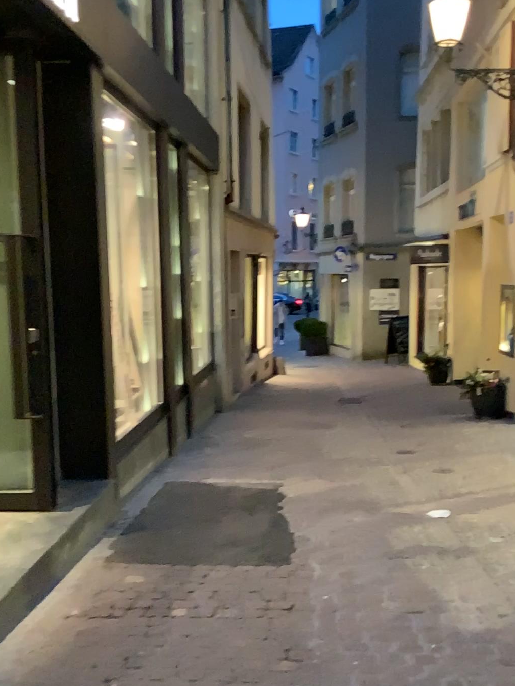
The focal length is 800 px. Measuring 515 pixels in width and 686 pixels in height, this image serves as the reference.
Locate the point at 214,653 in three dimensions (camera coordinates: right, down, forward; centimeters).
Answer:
(-17, 120, 307)

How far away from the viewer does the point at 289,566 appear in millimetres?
4152

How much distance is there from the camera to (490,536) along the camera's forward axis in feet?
15.2

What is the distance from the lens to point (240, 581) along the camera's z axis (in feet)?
12.8

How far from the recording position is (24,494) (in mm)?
4719

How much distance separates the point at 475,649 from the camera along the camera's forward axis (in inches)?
123

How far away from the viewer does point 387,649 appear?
3118 millimetres

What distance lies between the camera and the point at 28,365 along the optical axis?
4.57 metres

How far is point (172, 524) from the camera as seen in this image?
4.88 m

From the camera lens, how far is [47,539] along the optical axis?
413 centimetres
